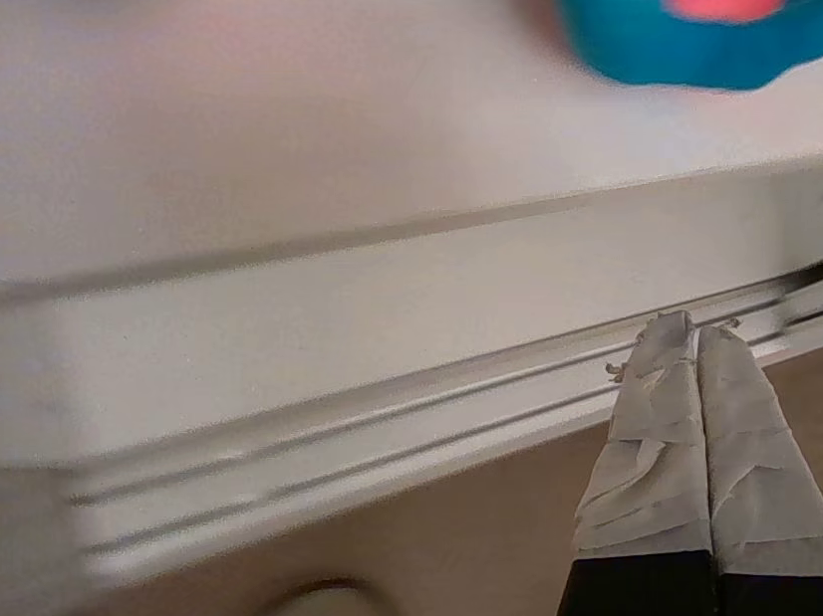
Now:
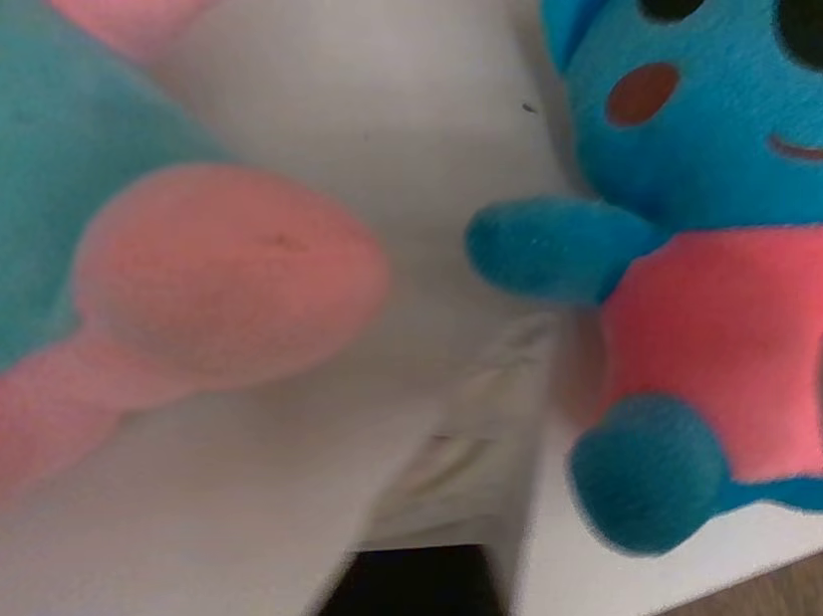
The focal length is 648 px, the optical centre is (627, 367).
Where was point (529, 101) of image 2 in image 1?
out of view
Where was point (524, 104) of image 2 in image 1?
out of view
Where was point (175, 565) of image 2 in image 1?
[242, 102]
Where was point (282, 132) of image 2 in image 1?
out of view
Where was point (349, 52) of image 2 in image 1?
out of view
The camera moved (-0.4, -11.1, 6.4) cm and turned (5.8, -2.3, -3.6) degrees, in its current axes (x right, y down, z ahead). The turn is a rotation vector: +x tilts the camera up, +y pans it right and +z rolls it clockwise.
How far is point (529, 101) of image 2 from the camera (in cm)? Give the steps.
Same point in image 1: out of view, so can't triangulate
Depth: about 20.9 cm
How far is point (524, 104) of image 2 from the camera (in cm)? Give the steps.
Same point in image 1: out of view, so can't triangulate
Depth: about 20.8 cm
